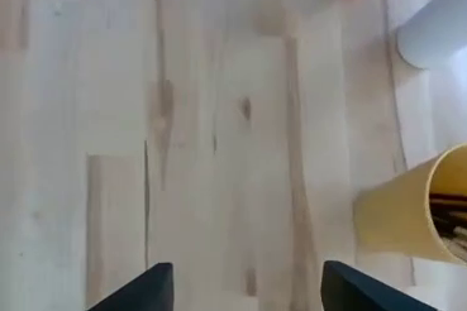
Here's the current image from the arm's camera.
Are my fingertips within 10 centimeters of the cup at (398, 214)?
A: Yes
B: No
B: No
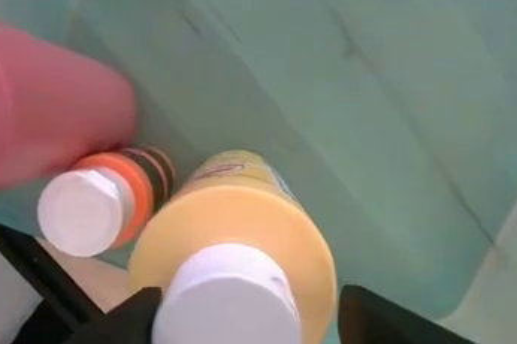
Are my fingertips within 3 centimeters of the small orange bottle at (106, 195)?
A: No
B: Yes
A: No
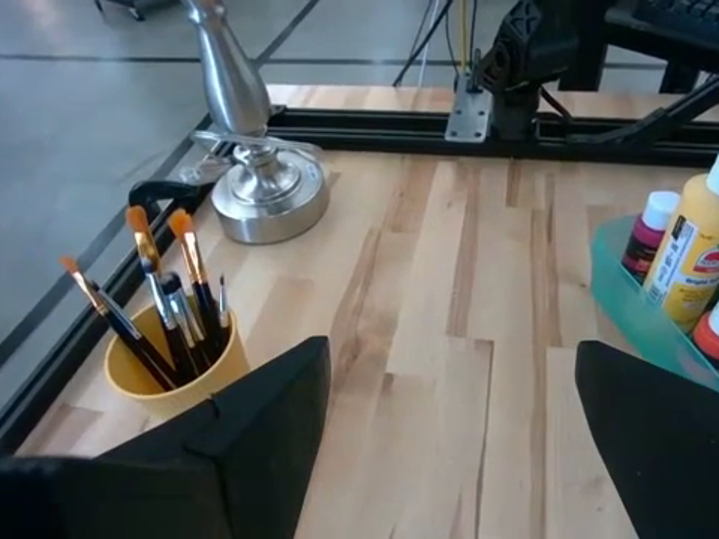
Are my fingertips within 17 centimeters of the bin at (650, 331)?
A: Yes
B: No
B: No
